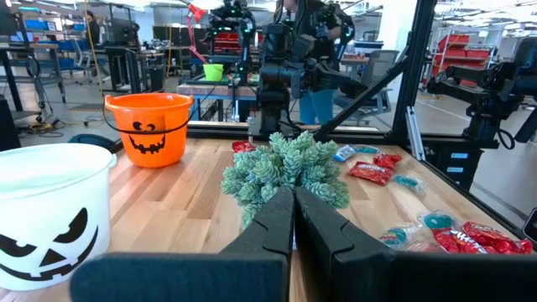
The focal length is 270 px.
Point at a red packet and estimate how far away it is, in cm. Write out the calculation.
Position in the image: (367, 171)
Edges: (354, 167), (389, 178)
Span in pixels = √((389 - 354)² + (178 - 167)²) = 37 px
True span ≈ 7.4 cm
Distance = focal length × true span / span in pixels = 270 × 7.4 / 37 = 54.0 cm
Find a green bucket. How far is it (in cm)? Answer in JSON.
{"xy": [213, 70], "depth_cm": 199.7}
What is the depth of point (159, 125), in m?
0.515
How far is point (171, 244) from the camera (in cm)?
35.6
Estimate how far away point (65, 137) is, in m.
3.083
